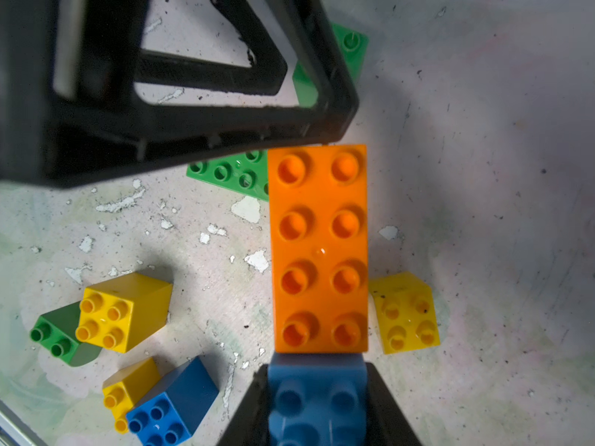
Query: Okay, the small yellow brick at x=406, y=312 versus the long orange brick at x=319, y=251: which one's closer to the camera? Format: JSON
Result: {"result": "long orange brick"}
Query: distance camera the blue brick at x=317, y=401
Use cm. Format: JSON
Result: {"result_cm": 7.6}
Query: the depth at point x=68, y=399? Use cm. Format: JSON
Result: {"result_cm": 20.7}
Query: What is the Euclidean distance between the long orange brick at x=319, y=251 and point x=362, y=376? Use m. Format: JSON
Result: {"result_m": 0.038}
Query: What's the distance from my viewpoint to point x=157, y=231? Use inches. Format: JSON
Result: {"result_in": 7.5}
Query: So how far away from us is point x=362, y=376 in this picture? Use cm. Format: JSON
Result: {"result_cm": 7.6}
